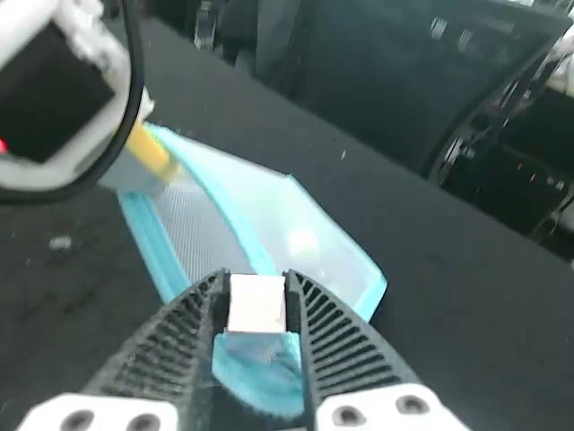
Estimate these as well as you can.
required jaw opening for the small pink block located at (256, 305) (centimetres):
1.7
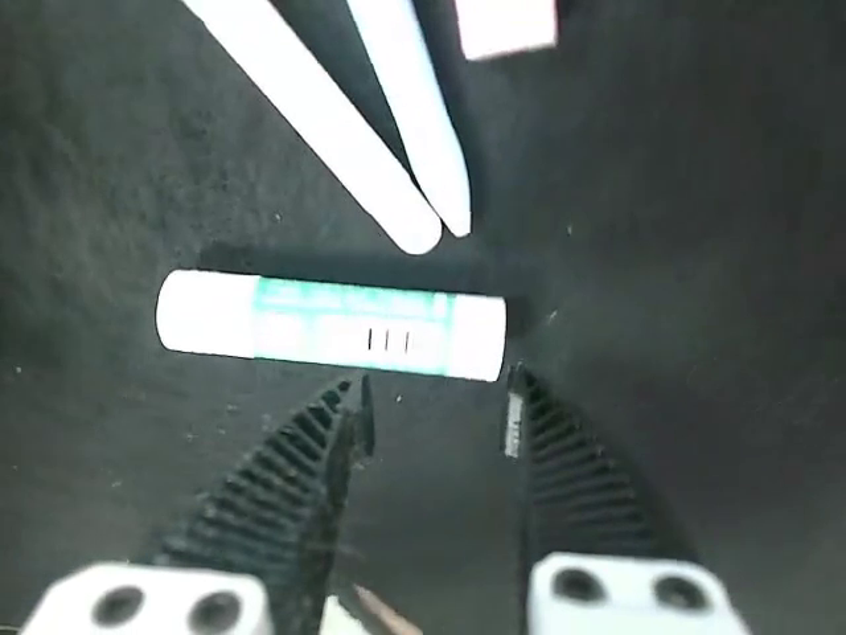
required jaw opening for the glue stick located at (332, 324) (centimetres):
2.0
